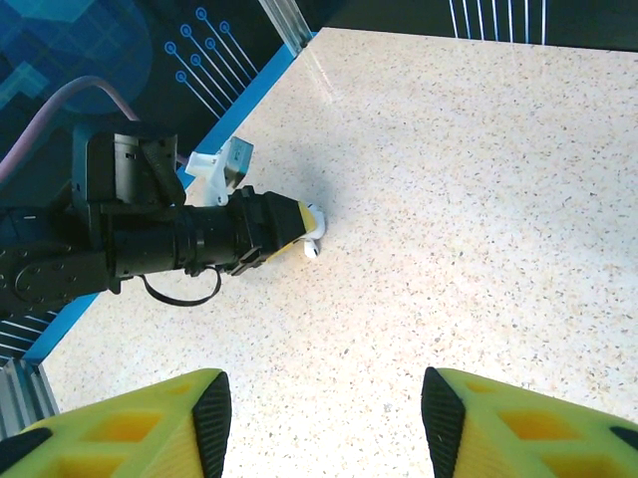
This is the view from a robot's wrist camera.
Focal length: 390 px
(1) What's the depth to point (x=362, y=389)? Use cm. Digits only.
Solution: 34.6
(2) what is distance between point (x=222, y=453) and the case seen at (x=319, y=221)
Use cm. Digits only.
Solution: 35.0
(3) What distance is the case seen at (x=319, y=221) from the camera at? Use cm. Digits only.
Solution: 42.9
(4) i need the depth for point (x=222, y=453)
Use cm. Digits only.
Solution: 8.8
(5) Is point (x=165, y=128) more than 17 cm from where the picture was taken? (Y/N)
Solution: Y
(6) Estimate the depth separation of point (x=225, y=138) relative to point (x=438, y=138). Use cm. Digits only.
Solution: 22.4
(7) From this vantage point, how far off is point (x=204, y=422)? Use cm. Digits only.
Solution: 7.6
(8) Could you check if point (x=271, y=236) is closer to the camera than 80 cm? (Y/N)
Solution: Y
